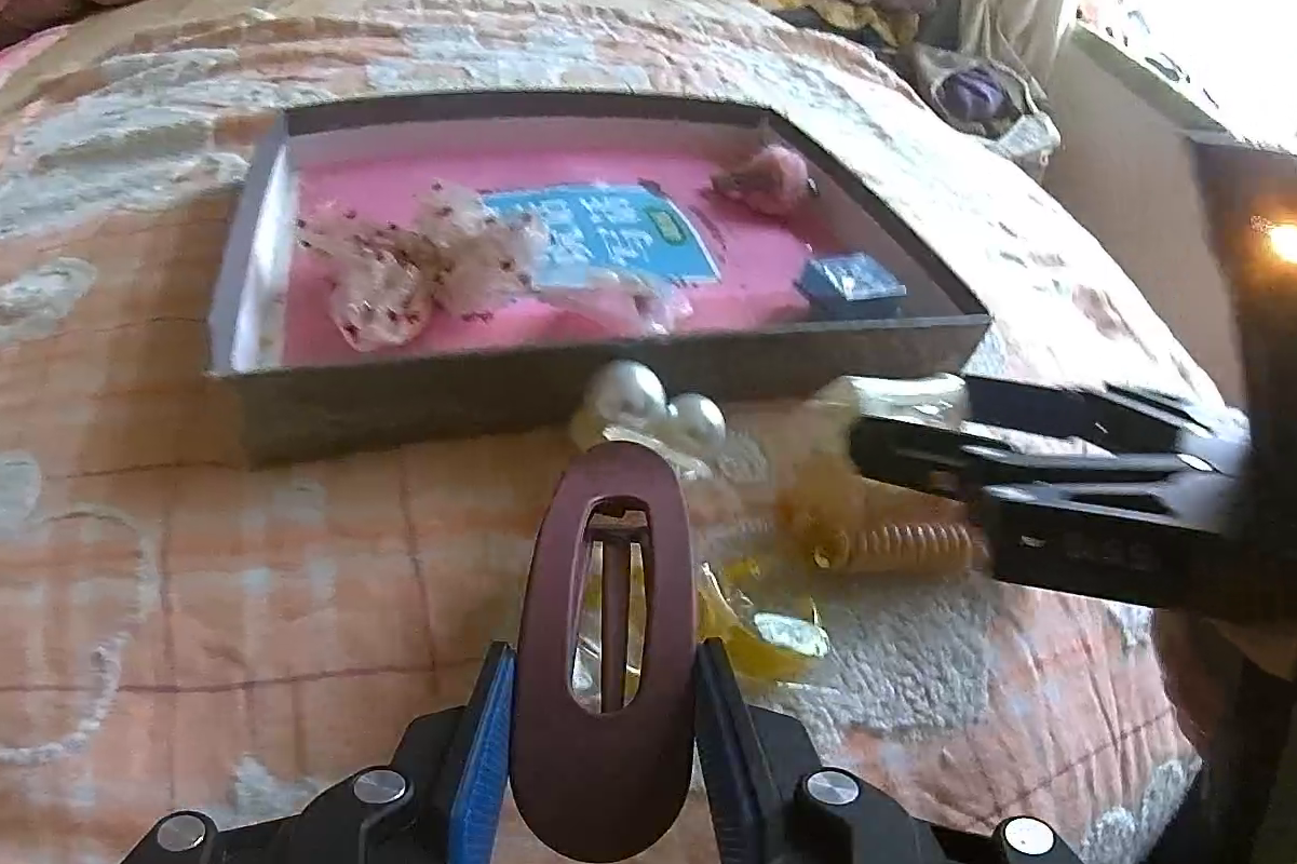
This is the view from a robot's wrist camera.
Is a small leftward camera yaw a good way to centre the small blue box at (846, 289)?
no

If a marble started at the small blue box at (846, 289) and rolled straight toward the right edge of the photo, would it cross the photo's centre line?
no

